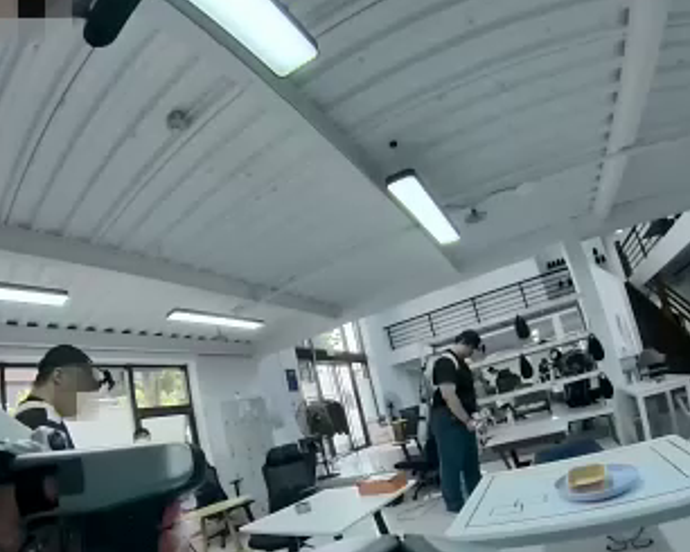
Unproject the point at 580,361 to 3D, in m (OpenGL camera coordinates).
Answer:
(2.451, -0.785, -2.946)

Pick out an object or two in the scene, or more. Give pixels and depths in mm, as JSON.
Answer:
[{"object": "table", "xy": [652, 499], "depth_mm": 469}]

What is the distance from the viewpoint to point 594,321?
3.147m

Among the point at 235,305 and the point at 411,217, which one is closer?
the point at 411,217

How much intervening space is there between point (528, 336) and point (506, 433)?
1056 millimetres

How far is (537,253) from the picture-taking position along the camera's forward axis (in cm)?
378.3

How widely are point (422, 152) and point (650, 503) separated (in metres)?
2.468

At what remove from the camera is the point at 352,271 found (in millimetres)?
4125

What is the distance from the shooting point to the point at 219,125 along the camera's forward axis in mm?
1973

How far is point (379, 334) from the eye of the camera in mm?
5193

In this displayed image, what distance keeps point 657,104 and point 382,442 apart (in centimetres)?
502.7

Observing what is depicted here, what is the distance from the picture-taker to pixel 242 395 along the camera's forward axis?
4958mm

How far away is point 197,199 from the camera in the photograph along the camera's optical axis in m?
2.494

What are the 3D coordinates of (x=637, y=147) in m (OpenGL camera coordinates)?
(2.206, 1.188, -2.159)

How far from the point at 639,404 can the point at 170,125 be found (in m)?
4.000

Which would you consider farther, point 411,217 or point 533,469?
point 411,217

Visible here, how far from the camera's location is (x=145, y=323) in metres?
4.200

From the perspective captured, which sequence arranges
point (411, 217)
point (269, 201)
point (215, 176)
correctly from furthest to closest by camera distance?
point (411, 217) → point (269, 201) → point (215, 176)
